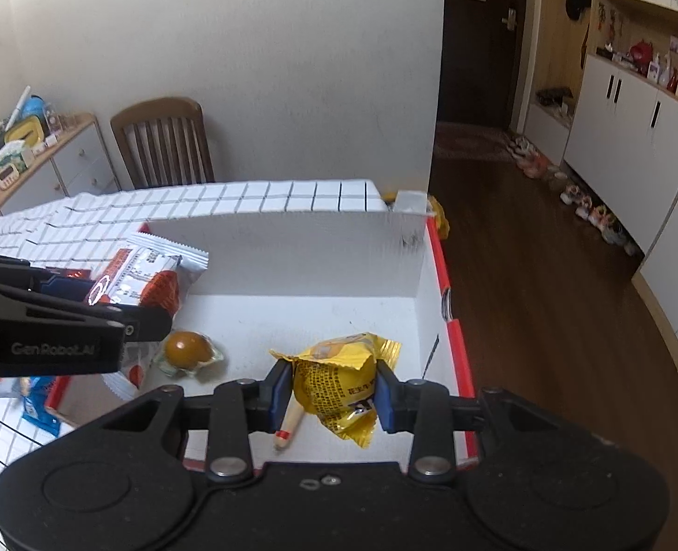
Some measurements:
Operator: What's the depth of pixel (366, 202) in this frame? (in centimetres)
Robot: About 47.4 cm from the camera.
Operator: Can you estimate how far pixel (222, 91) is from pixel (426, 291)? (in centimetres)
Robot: My estimate is 102.7 cm.
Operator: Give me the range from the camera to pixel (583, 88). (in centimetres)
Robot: Roughly 143.9 cm.
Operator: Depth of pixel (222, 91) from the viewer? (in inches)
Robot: I'd estimate 38.4 in.
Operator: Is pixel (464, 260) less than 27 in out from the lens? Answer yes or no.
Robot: No.
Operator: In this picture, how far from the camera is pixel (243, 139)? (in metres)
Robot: Estimated at 1.103 m.
